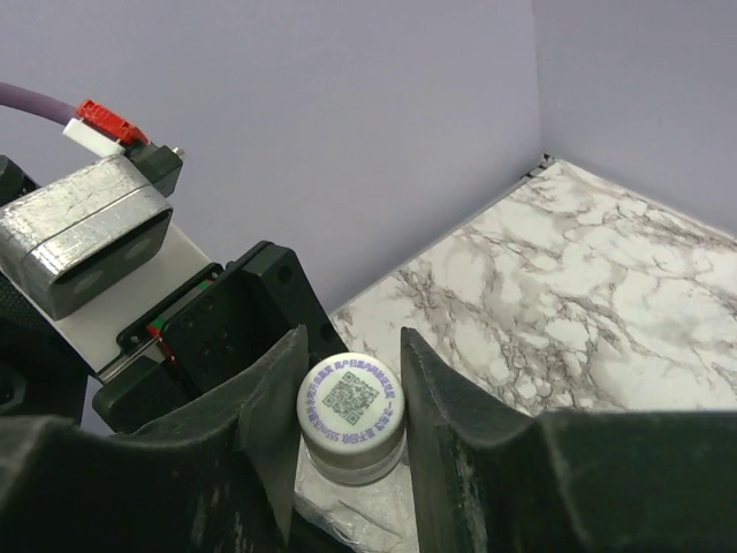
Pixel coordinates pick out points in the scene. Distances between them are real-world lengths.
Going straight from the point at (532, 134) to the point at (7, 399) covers eighty-two centimetres.
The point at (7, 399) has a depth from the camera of twenty-one centimetres.
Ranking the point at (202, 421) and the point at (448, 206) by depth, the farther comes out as the point at (448, 206).
